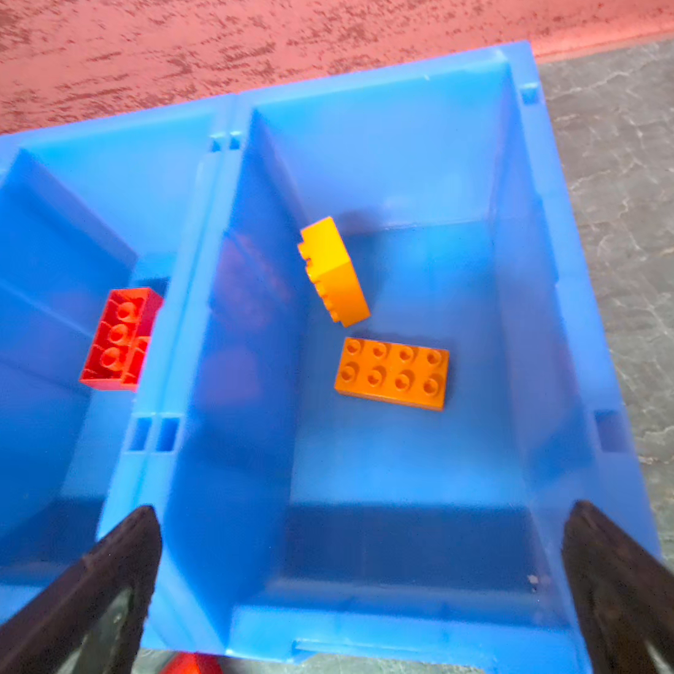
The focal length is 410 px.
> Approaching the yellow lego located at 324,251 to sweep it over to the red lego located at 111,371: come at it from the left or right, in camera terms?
right
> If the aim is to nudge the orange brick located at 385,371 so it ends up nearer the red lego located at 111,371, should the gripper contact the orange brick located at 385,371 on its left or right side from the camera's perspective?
right
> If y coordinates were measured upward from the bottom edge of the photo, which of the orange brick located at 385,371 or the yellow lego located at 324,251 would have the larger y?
the yellow lego
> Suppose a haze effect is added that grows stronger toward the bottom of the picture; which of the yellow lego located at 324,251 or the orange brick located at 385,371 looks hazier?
the orange brick
